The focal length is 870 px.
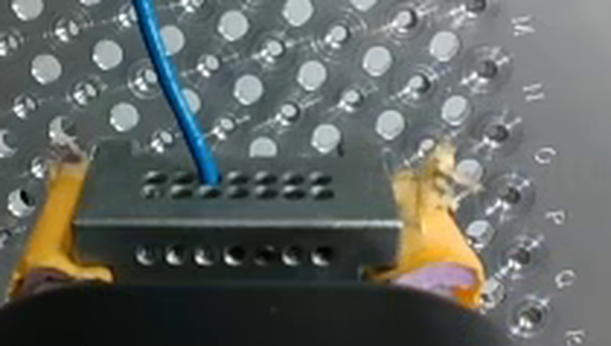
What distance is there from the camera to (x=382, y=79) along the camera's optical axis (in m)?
0.267

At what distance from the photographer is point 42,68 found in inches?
10.43

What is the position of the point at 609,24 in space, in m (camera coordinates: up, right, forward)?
(0.044, 0.089, 0.263)

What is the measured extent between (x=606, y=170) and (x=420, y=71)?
0.064 m

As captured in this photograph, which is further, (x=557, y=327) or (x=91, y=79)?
(x=557, y=327)

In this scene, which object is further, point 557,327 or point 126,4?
point 557,327

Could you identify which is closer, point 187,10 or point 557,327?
point 187,10

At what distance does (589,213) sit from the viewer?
278 millimetres

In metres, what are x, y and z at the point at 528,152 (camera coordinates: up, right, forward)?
(0.006, 0.068, 0.273)

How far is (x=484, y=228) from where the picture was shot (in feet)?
0.915

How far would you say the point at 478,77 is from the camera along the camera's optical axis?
0.876 ft

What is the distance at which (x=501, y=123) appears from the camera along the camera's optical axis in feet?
0.888

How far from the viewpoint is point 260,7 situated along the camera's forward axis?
0.261 m

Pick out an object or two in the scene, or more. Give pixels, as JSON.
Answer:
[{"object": "connector", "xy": [228, 213]}]

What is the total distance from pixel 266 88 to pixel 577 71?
0.304 feet

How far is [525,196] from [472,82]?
0.040 metres

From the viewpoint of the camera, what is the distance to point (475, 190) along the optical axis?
27.6 centimetres
